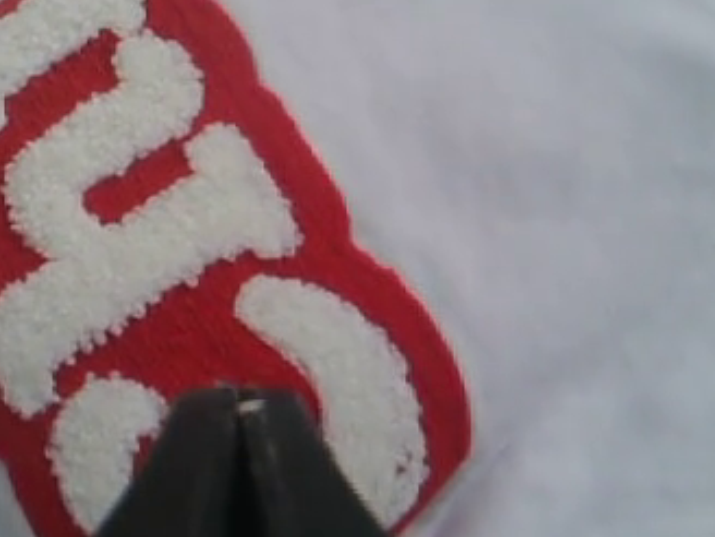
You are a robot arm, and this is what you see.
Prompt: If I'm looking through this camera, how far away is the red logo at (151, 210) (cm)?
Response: 20.3 cm

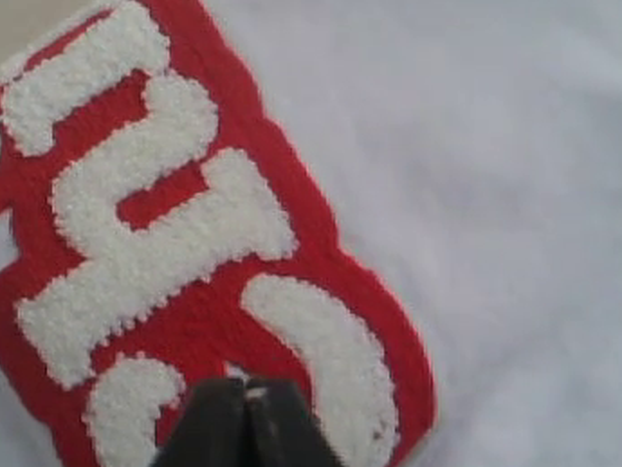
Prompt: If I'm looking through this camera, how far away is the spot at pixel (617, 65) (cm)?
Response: 21.1 cm

